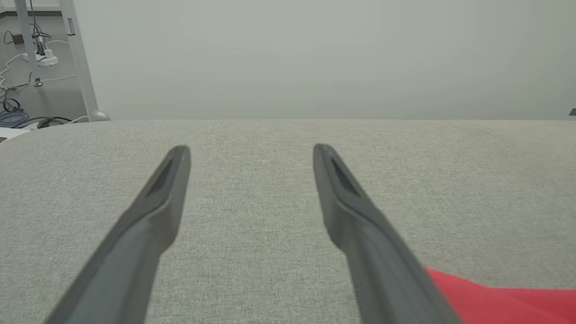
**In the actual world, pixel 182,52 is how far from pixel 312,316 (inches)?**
About 22.0 inches.

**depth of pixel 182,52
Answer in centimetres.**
About 61.1 centimetres.

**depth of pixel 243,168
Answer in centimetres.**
About 35.6 centimetres.

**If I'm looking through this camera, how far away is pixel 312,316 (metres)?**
About 0.236 metres.

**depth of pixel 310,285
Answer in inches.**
About 10.0 inches.

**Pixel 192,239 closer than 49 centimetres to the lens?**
Yep.

